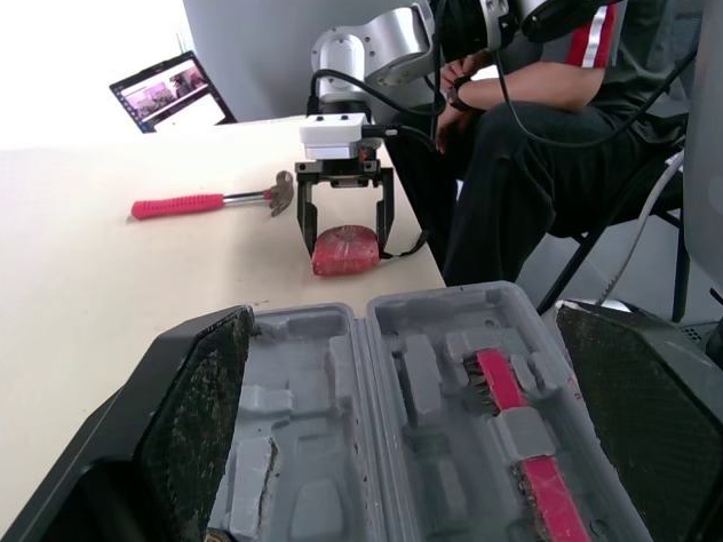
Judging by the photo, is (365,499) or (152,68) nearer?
(365,499)

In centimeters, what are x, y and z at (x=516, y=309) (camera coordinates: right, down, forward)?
(10.9, 2.7, 31.2)

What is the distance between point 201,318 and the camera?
8.6 centimetres

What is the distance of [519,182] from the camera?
2.675 feet

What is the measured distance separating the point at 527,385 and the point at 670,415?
0.210m

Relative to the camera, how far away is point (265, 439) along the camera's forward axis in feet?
0.820

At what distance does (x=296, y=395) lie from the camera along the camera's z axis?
28.5cm

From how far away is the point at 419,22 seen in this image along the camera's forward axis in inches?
15.04

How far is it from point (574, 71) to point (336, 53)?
621mm

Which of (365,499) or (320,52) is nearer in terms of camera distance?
(365,499)

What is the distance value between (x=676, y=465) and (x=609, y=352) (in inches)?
0.89

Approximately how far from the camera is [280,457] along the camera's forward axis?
0.828 ft

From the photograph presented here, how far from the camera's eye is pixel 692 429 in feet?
0.201

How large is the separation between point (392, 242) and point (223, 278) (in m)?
0.161

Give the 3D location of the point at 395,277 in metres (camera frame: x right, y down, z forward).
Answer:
(0.030, 0.006, 0.391)

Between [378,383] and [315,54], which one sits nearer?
[378,383]

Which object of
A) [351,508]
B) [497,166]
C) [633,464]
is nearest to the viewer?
[633,464]

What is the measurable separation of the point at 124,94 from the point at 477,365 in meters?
0.852

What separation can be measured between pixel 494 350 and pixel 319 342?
120 millimetres

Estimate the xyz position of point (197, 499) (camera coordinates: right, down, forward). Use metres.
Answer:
(-0.026, 0.036, 0.069)

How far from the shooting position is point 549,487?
0.216 m

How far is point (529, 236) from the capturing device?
33.70 inches

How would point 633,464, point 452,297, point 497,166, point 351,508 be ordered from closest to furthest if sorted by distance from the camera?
point 633,464 → point 351,508 → point 452,297 → point 497,166
